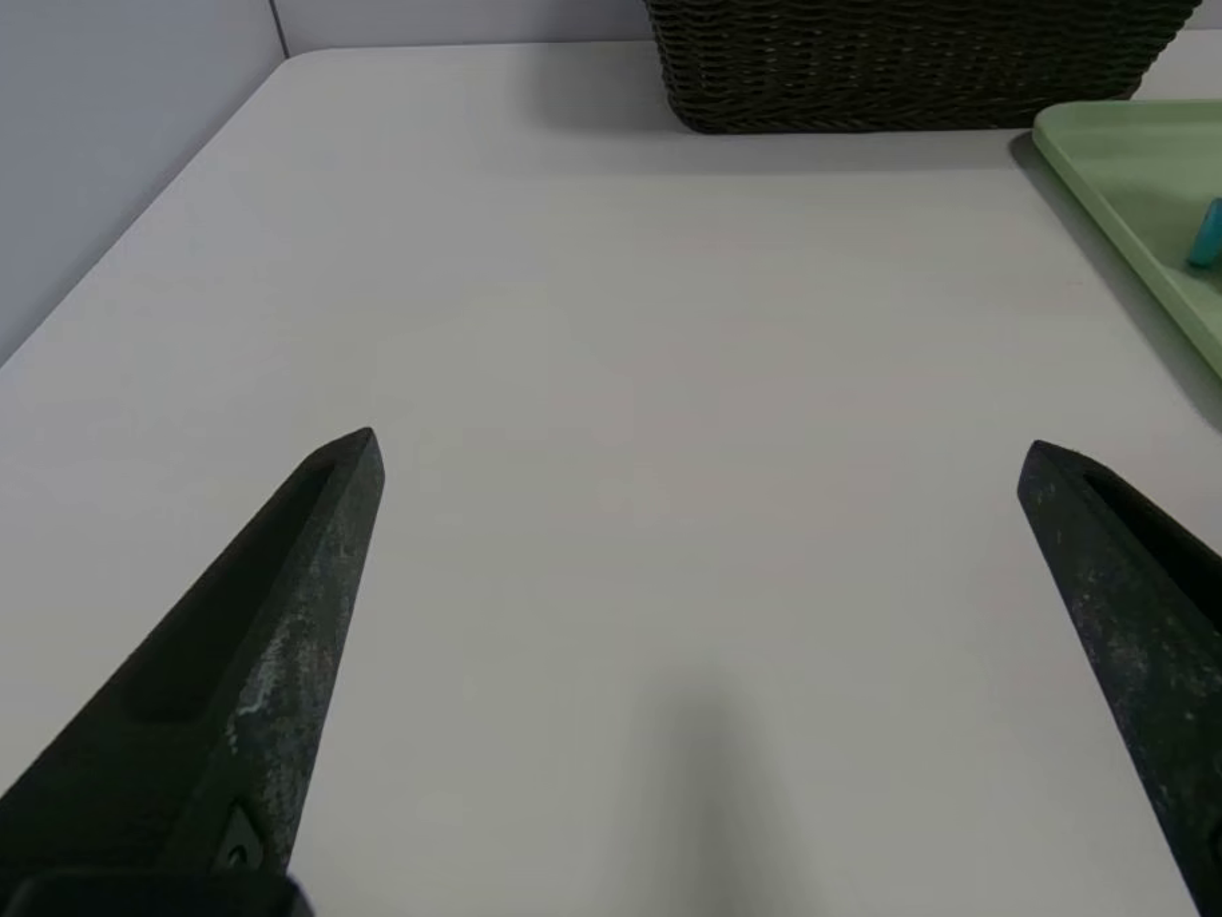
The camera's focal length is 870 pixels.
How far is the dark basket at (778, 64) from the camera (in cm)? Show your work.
Real span ≈ 23.5 cm
Edge pixels: (663, 66), (1149, 66)
Apparent span = 1149 - 663 = 486 px
Distance from the camera = focal length * real span / apparent span = 870 * 23.5 / 486 = 42.1 cm
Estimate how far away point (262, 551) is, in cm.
9.5
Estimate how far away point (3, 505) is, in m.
0.266
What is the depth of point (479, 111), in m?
0.489
